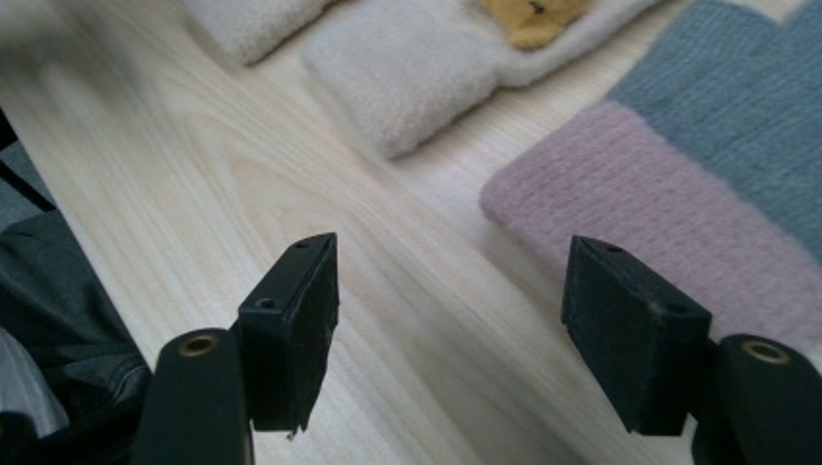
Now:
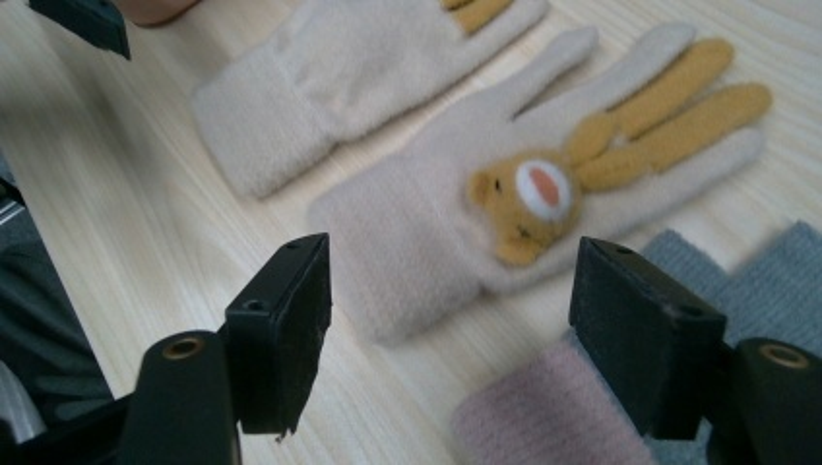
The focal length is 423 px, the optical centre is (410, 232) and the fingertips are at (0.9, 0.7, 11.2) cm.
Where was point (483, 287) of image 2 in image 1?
[499, 74]
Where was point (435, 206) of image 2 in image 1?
[437, 17]
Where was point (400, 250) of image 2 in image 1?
[403, 53]
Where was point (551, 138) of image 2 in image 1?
out of view
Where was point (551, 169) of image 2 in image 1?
out of view
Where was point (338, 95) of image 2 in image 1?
out of view
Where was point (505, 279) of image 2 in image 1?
[522, 63]
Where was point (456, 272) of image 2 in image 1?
[468, 60]
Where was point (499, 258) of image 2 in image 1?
[514, 43]
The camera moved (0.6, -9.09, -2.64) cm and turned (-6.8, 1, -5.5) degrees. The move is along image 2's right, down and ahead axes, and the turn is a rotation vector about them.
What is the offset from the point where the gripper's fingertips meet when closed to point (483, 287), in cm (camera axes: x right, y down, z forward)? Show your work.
Same point in image 1: (499, 74)
Lens distortion: small
With the camera's turn undone = (499, 74) rotated by (6.8, -1, 5.5) degrees = (514, 24)
Disparity in y = 24 - 287 = -263 px
Pixels from centre = 24 - 232 = -208 px
Depth = (focal length × move down - pixels from centre × move ahead) / disparity = (423 × (-9.09) - (-208) × (-2.64)) / (-263) = (-3845.07 - 549.12) / (-263) = -4394.19 / (-263) = 16.7 cm
Right of the camera = (x - centre x) × depth / focal length = (483 - 410) × 16.7 / 423 = 2.9 cm
Down from the camera = (y - centre y) × depth / focal length = (287 - 232) × 16.7 / 423 = 2.2 cm
Offset = (right, down, depth) - fingertips = (2.9, 2.2, 16.7) - (0.9, 0.7, 11.2) = (2.0, 1.5, 5.5) cm
Would closing now pinch that exact spot? no
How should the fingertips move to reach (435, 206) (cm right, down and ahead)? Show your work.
Same point in image 1: (437, 17)
Lens distortion: small
With the camera's turn undone = (437, 17) rotated by (6.8, -1, 5.5) degrees = (456, -47)
Disparity in y = -47 - 206 = -253 px
Pixels from centre = -47 - 232 = -279 px
Depth = (focal length × move down - pixels from centre × move ahead) / disparity = (423 × (-9.09) - (-279) × (-2.64)) / (-253) = (-3845.07 - 736.56) / (-253) = -4581.63 / (-253) = 18.1 cm
Right of the camera = (x - centre x) × depth / focal length = (435 - 410) × 18.1 / 423 = 1.1 cm
Down from the camera = (y - centre y) × depth / focal length = (206 - 232) × 18.1 / 423 = -1.1 cm
Offset = (right, down, depth) - fingertips = (1.1, -1.1, 18.1) - (0.9, 0.7, 11.2) = (0.2, -1.8, 6.9) cm
Would closing now pinch that exact spot? no
